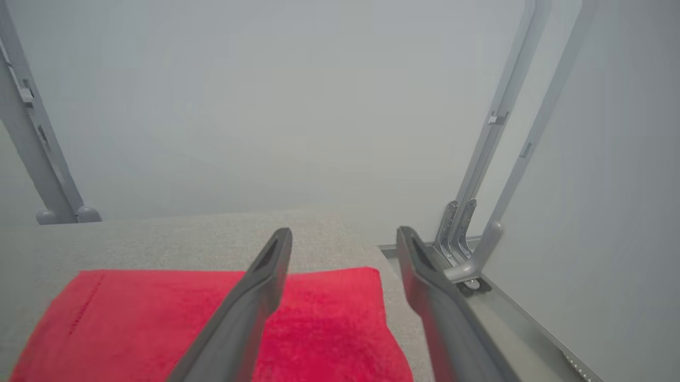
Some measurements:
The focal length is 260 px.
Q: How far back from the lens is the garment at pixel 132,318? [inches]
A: About 6 inches.
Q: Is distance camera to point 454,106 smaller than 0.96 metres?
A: Yes.
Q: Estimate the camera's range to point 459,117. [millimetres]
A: About 660 millimetres.
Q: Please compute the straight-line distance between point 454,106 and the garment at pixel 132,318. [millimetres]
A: About 713 millimetres.
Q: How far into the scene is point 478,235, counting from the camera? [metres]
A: About 0.84 metres.
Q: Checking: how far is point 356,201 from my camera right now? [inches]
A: About 29 inches.
